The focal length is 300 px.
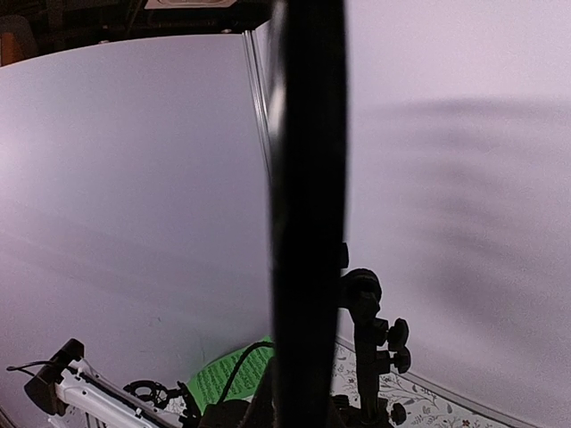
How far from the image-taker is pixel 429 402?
559mm

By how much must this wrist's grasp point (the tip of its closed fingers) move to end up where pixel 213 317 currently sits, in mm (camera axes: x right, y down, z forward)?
(-219, 262, 758)

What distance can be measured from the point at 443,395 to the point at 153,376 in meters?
0.788

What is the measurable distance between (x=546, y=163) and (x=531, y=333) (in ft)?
1.010

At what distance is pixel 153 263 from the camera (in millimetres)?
726

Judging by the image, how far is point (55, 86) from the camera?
0.512 meters

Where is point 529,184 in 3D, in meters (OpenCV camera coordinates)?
(0.374, -0.043, 0.365)

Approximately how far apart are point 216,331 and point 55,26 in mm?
3229

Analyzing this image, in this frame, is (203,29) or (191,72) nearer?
(191,72)

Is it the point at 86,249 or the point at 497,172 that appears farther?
the point at 86,249

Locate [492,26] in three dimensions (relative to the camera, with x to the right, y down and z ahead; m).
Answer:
(0.309, -0.279, 0.323)

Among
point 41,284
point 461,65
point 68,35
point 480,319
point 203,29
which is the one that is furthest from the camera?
point 203,29

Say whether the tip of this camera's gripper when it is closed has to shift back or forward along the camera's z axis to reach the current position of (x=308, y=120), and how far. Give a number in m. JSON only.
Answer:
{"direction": "back", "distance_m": 0.037}

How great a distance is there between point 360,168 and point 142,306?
64.5cm

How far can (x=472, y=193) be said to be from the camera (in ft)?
1.483

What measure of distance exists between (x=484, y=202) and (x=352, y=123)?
317 mm

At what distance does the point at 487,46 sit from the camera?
346 mm

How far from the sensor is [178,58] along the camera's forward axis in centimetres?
68.2

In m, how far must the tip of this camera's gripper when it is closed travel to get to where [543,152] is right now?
0.470

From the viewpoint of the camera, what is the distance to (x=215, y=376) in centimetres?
78.2

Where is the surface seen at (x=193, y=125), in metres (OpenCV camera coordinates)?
(-0.242, -0.225, 0.740)

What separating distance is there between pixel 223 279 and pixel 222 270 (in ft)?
0.090

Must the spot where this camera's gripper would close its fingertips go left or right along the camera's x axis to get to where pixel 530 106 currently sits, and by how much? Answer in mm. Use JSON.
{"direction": "right", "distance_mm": 356}

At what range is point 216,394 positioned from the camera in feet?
2.330

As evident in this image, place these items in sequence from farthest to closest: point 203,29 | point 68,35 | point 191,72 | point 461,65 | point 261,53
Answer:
point 203,29
point 68,35
point 261,53
point 191,72
point 461,65

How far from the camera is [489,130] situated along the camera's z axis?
39.5cm

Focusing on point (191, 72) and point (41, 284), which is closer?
point (41, 284)
